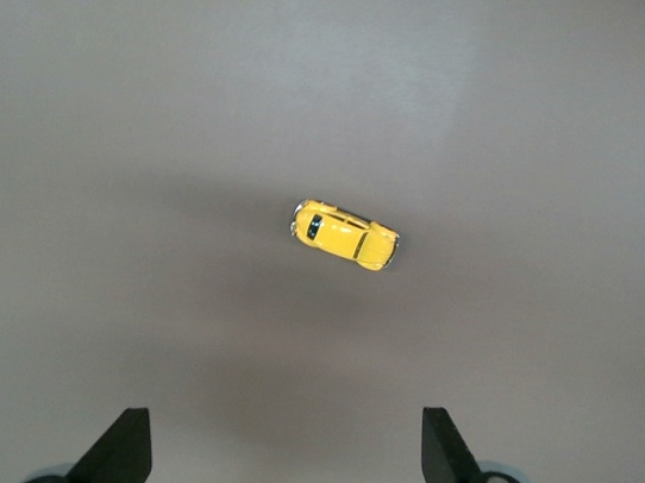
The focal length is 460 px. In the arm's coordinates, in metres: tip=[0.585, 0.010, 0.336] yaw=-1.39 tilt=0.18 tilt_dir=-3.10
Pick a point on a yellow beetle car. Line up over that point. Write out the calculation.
Yellow beetle car: at (325, 226)
Going straight down, the gripper lands at: (313, 223)
Gap right in the picture ≈ 0.012 m
Gap up in the picture ≈ -0.003 m
Picture right, in the arm's axes = (cos(yaw), sin(yaw)) = (cos(-1.39), sin(-1.39)) = (0.180, -0.984)
Picture up, in the arm's axes = (-sin(yaw), cos(yaw)) = (0.984, 0.180)
Move = gap right × picture right + gap up × picture up = 0.012 × (0.180, -0.984) + (-0.003) × (0.984, 0.180) = (-0.001, -0.012) m
Goal = tip + move = (0.585, 0.010) + (-0.001, -0.012) = (0.584, -0.002) m
Length of the move = √((-0.001)² + (-0.012)²) = 0.012 m
Lined up already (within 0.02 m)? 0.012 < 0.02, so yes
